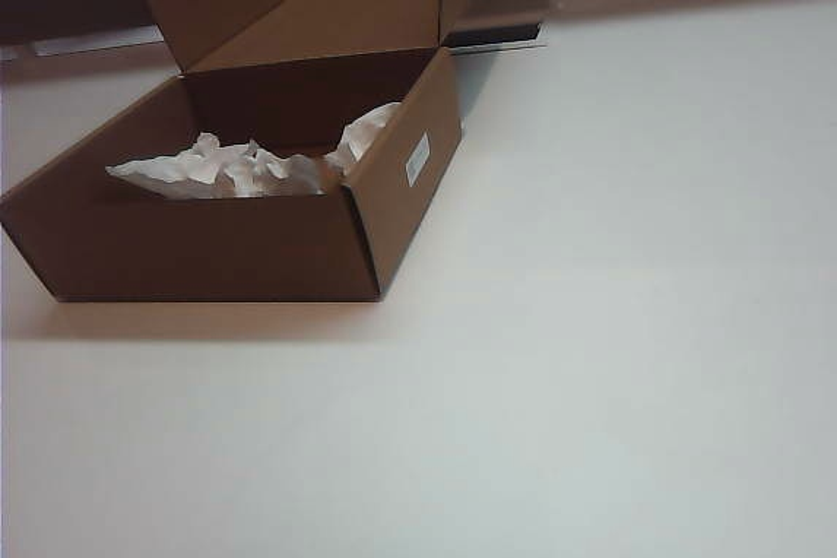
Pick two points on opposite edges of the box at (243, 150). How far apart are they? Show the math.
Real span: about 22.8 cm
Edge pixels: (69, 150), (455, 150)
Apparent span = 455 - 69 = 386 px
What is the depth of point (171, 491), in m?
0.26
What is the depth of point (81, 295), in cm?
37.3
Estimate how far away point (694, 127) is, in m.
0.41
